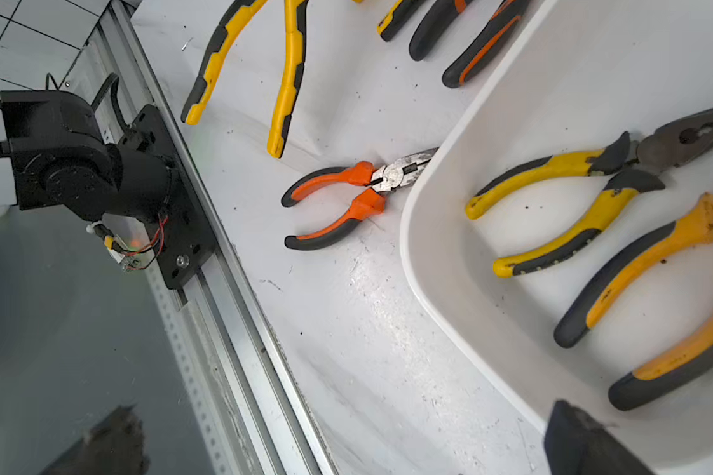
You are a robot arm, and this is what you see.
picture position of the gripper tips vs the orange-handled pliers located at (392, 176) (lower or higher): lower
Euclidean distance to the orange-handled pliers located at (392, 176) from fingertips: 8.9 inches
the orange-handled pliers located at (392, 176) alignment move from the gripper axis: right: 1.2 inches / down: 1.7 inches
